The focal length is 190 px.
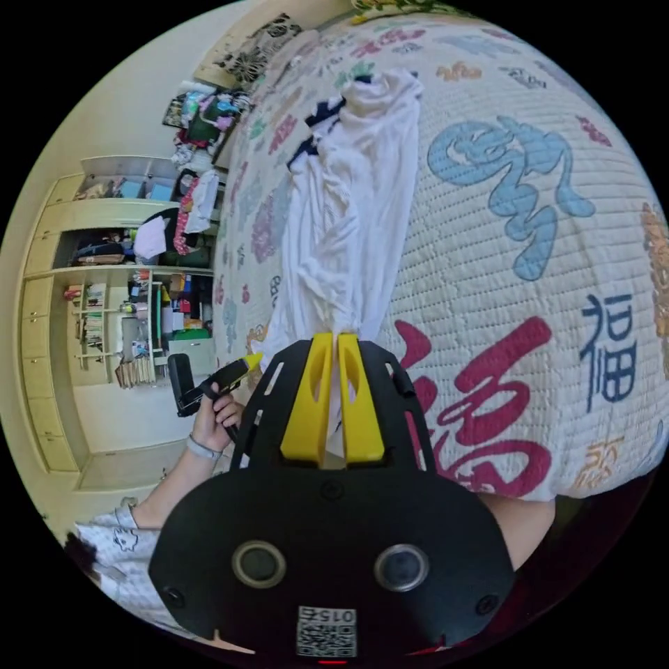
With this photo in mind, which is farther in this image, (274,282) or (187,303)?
(187,303)

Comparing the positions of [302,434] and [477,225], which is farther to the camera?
[477,225]

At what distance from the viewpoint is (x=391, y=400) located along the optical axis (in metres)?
0.076

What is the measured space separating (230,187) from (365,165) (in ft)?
2.248

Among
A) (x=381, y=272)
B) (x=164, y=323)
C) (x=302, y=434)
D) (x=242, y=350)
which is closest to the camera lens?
(x=302, y=434)

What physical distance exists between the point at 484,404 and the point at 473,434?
0.025 meters

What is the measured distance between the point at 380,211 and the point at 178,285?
6.549 feet

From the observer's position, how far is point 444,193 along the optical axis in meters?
0.114

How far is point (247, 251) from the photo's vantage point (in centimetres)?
37.3

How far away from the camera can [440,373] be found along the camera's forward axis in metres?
0.131

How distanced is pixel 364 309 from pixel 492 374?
4.44 inches

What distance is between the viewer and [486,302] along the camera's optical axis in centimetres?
10.6

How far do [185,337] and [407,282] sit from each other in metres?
2.070

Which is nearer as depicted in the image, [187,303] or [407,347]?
[407,347]

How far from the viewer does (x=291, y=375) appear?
87 millimetres

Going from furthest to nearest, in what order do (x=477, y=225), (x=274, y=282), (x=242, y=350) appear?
1. (x=242, y=350)
2. (x=274, y=282)
3. (x=477, y=225)

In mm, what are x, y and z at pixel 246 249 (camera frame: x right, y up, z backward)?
(-196, 196, -378)

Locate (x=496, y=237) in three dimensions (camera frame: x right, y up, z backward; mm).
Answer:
(110, 69, -96)

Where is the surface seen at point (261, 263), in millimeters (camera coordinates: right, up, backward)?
(-134, 138, -324)

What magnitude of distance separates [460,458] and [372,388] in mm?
115

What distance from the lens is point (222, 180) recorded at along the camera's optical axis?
1.122 m

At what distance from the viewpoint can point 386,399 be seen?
0.249ft

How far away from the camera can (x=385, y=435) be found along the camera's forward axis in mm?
63
